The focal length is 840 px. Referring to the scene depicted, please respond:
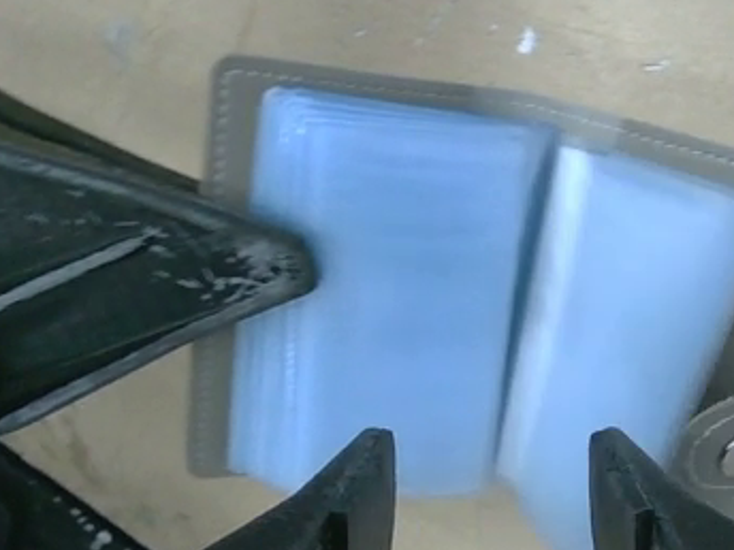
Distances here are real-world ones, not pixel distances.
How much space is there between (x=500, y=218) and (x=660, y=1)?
0.077 meters

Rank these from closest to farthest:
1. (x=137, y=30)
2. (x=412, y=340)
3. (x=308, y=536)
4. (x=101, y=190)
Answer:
1. (x=308, y=536)
2. (x=101, y=190)
3. (x=412, y=340)
4. (x=137, y=30)

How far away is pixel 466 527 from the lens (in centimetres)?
26.2

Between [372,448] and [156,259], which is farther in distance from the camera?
[156,259]

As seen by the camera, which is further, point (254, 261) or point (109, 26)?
point (109, 26)

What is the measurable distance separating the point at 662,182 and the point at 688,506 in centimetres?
7.8

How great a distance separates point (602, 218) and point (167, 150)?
0.181 meters

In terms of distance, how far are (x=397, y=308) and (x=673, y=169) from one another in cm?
6.8

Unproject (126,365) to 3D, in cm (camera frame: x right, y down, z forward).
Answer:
(-4.9, 1.9, 18.2)

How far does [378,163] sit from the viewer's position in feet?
0.594

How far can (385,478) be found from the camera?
12.6 centimetres

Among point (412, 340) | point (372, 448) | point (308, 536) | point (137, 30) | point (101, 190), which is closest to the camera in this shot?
point (308, 536)

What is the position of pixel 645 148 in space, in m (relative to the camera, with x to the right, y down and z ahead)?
(0.059, -0.027, 0.174)

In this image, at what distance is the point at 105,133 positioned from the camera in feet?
1.050

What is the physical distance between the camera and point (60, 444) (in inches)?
14.16

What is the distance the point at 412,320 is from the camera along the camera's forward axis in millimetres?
194

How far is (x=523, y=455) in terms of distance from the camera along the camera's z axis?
8.05 inches

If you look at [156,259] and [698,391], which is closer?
[698,391]

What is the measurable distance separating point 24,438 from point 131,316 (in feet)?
0.711

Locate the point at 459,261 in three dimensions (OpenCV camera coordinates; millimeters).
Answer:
(21, -3, 190)

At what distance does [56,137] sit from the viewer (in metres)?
0.183

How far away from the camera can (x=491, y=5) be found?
0.237 m
